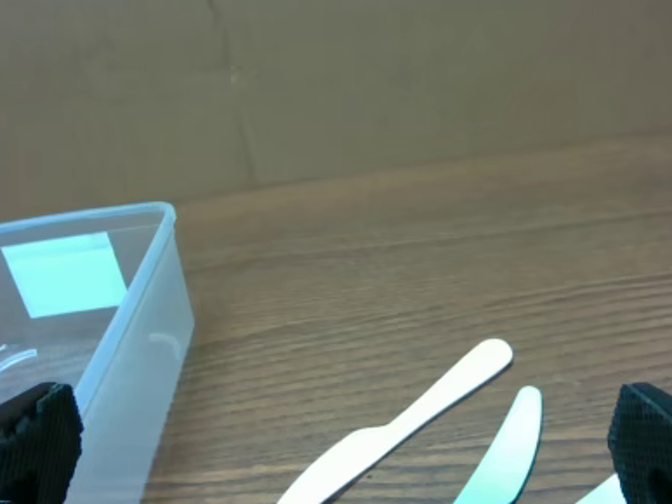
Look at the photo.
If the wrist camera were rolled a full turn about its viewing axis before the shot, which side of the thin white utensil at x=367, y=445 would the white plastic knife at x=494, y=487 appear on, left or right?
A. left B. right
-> B. right
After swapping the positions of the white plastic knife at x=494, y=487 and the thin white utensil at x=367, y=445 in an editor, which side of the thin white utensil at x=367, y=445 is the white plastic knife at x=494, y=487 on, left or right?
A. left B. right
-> A. left
